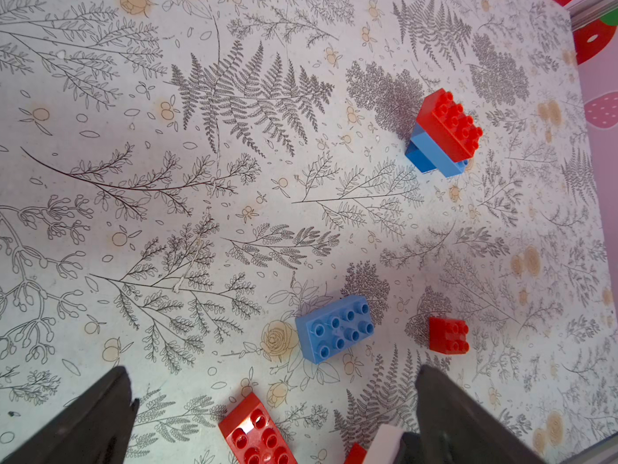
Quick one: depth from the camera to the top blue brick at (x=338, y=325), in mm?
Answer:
~239 millimetres.
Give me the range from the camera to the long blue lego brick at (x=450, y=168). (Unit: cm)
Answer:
~31.3 centimetres.
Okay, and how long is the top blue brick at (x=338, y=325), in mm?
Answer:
~67 millimetres.
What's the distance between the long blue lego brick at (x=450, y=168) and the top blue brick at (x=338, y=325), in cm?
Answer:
~19.9 centimetres.
